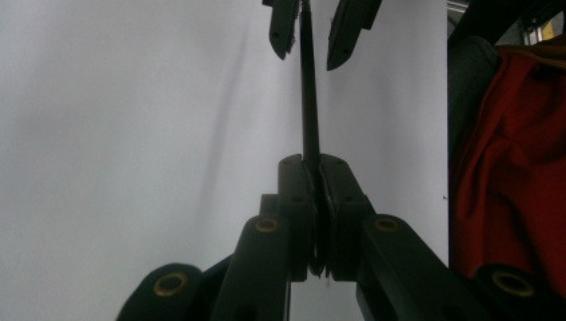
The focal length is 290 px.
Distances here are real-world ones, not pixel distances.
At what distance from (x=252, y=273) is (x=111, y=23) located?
0.195 m

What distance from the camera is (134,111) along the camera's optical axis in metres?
0.167

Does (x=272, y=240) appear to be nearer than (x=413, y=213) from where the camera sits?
Yes

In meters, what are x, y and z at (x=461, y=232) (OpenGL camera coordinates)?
(0.129, -0.052, -0.209)

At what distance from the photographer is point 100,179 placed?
15.3 cm

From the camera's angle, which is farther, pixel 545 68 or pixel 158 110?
pixel 545 68

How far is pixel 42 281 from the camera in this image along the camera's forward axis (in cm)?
13.6

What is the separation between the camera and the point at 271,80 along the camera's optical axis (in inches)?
7.28

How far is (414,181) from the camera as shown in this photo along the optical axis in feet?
0.582

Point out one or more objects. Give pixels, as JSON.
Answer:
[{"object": "pen", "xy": [307, 100]}]

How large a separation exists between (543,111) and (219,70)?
0.270 metres

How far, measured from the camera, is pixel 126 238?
14.6 centimetres

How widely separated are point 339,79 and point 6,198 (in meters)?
0.197

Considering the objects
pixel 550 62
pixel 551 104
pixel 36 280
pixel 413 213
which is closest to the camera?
pixel 36 280

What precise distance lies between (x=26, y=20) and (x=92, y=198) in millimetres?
121

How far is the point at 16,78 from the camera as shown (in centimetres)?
16.3

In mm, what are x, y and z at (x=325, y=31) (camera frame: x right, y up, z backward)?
(29, 90, -201)

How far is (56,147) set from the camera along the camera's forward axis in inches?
6.10
